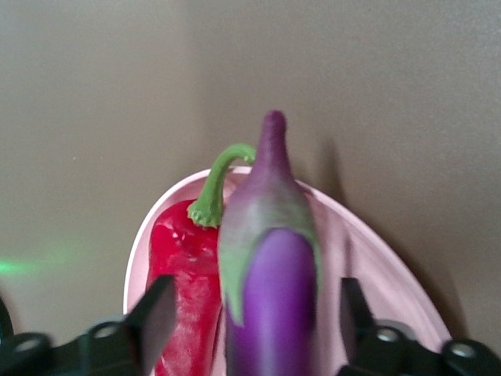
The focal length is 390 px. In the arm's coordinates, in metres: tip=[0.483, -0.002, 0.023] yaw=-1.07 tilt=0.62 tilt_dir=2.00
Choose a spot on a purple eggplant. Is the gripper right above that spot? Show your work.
Purple eggplant: at (270, 267)
Spot straight below the gripper: (297, 285)
Gap right in the picture ≈ 0.029 m (measured parallel to the ground, though from here the point appears left of the landing spot)
Gap up in the picture ≈ 0.031 m
Picture right, in the arm's axes = (cos(yaw), sin(yaw)) = (cos(-1.07), sin(-1.07)) = (0.480, -0.877)
Picture up, in the arm's axes = (-sin(yaw), cos(yaw)) = (0.877, 0.480)
Move = gap right * picture right + gap up * picture up = 0.029 * (0.480, -0.877) + 0.031 * (0.877, 0.480) = (0.041, -0.011) m
New position = tip + move = (0.483, -0.002) + (0.041, -0.011) = (0.524, -0.013) m
Distance to move = sqrt(0.041^2 + (-0.011)^2) = 0.042 m
Lined up (within 0.02 m)? 0.042 >= 0.02, so no
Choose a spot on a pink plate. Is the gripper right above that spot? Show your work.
Pink plate: at (354, 252)
Spot straight below the gripper: (297, 285)
Gap right in the picture ≈ 0.036 m
Gap up in the picture ≈ 0.024 m
Picture right, in the arm's axes = (cos(yaw), sin(yaw)) = (cos(-1.07), sin(-1.07)) = (0.480, -0.877)
Picture up, in the arm's axes = (-sin(yaw), cos(yaw)) = (0.877, 0.480)
Move = gap right * picture right + gap up * picture up = 0.036 * (0.480, -0.877) + 0.024 * (0.877, 0.480) = (0.038, -0.020) m
New position = tip + move = (0.483, -0.002) + (0.038, -0.020) = (0.521, -0.022) m
Distance to move = sqrt(0.038^2 + (-0.020)^2) = 0.043 m
Lined up (within 0.02 m)? 0.043 >= 0.02, so no
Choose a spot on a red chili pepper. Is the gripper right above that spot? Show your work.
Red chili pepper: at (183, 241)
Spot straight below the gripper: (297, 285)
Gap right in the picture ≈ -0.036 m
Gap up in the picture ≈ 0.026 m
Picture right, in the arm's axes = (cos(yaw), sin(yaw)) = (cos(-1.07), sin(-1.07)) = (0.480, -0.877)
Picture up, in the arm's axes = (-sin(yaw), cos(yaw)) = (0.877, 0.480)
Move = gap right * picture right + gap up * picture up = -0.036 * (0.480, -0.877) + 0.026 * (0.877, 0.480) = (0.006, 0.044) m
New position = tip + move = (0.483, -0.002) + (0.006, 0.044) = (0.489, 0.042) m
Distance to move = sqrt(0.006^2 + 0.044^2) = 0.044 m
Lined up (within 0.02 m)? 0.044 >= 0.02, so no
